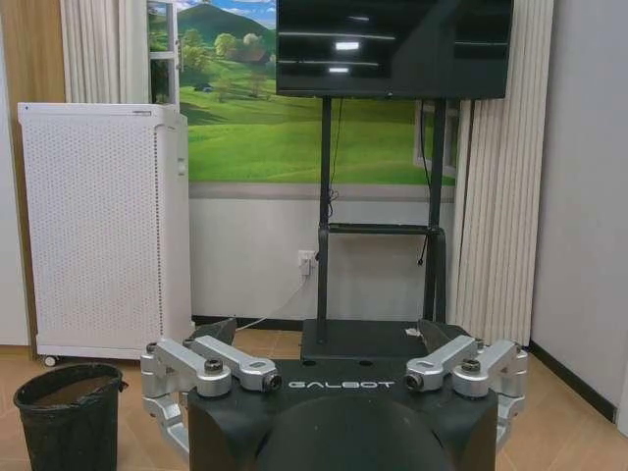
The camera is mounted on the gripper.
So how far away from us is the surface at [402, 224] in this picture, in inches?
75.9 in
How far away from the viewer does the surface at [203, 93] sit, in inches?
74.6 in
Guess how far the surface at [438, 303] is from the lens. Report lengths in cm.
168.2 cm
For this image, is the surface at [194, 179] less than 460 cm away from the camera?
yes
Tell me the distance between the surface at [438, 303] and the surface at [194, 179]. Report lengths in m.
1.326 m
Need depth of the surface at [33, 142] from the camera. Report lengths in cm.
144.7 cm
